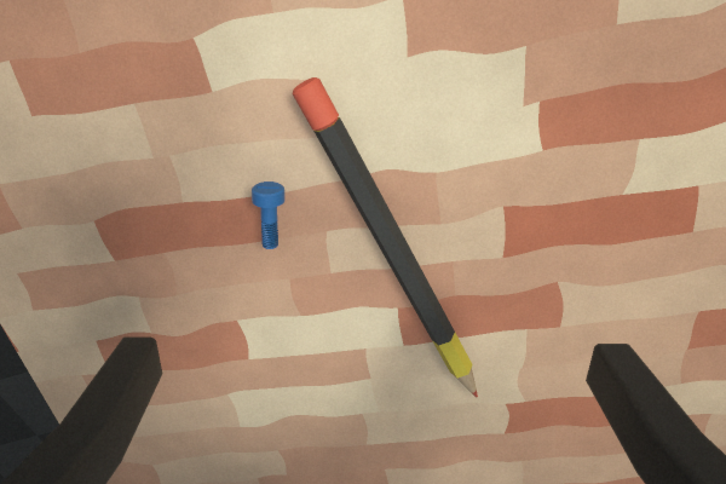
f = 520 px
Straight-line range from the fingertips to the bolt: 7.5cm.
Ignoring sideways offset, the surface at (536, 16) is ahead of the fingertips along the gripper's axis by 7.5cm.
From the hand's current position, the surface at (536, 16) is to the right.
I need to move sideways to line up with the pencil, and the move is 0.6cm right.
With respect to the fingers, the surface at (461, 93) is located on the right.
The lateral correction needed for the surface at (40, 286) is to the left.
